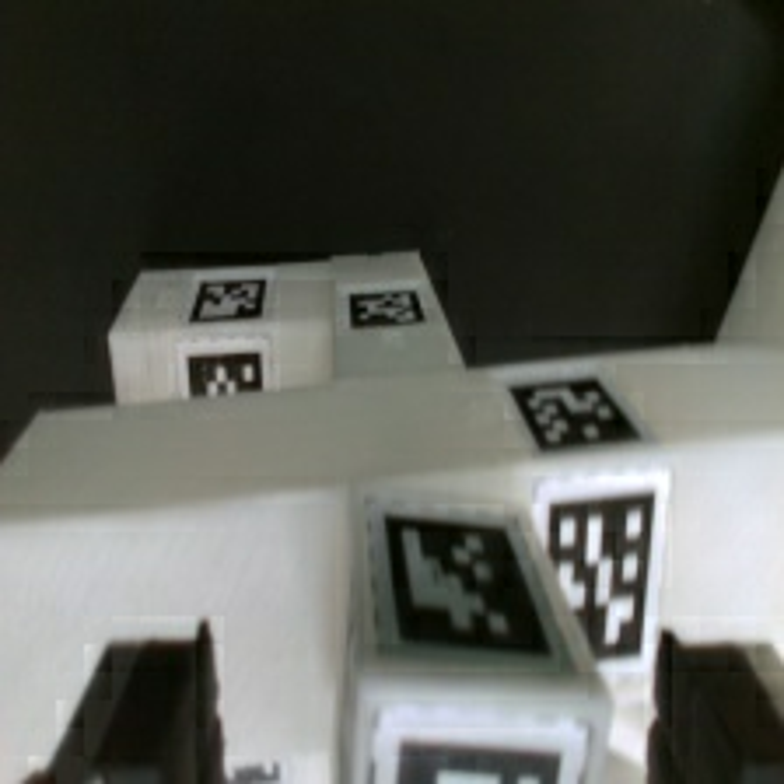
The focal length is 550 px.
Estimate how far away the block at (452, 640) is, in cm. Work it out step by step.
Real size ≈ 3.1 cm
Opposite edges: (351, 640), (582, 640)
Size in the image = 582 - 351 = 231 px
Distance = focal length × real size / size in the image = 550 × 3.1 / 231 = 7.4 cm
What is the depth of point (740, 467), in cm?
10.9
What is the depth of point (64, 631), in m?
0.092
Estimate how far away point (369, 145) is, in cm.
18.0
